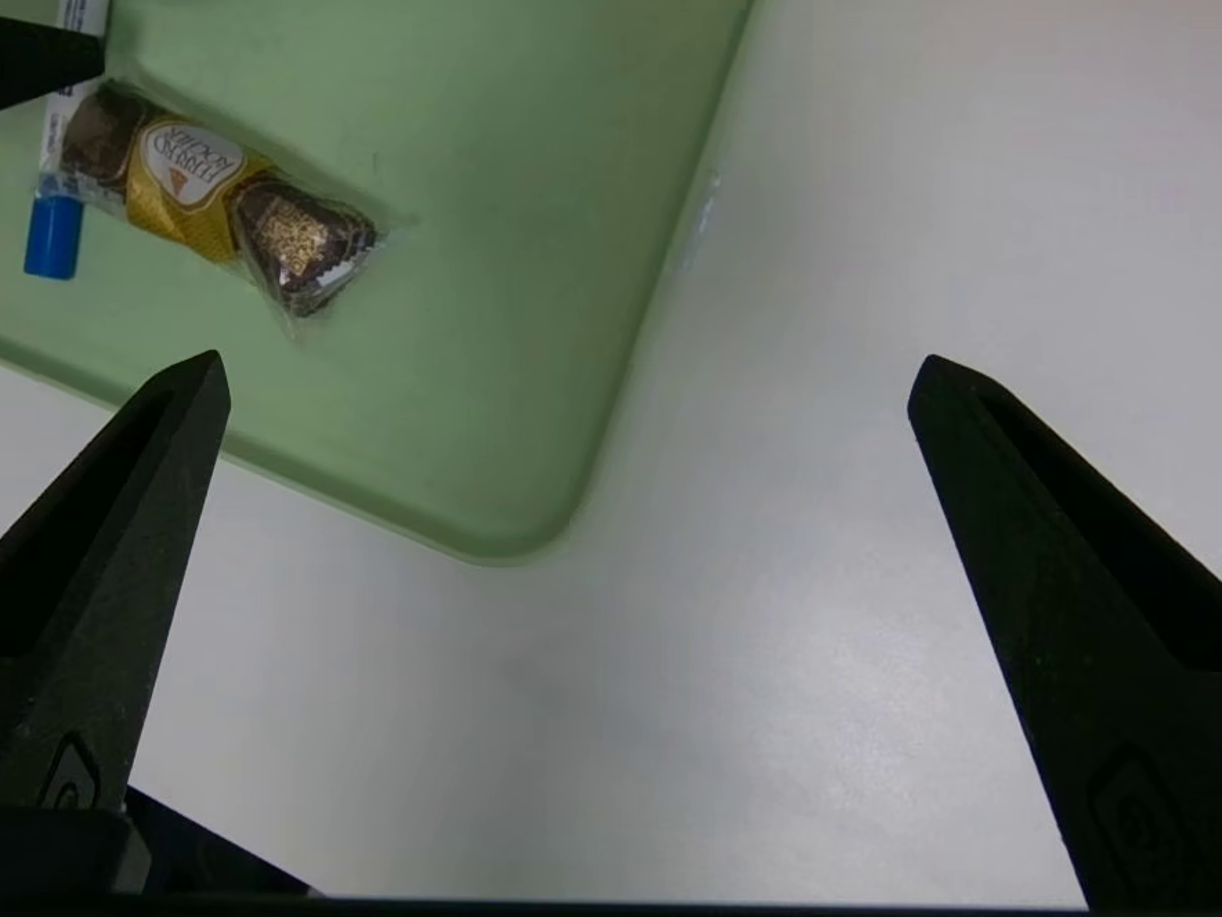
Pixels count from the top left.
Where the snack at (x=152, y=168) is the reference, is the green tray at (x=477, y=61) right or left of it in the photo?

Right.

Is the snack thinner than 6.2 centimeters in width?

Yes.

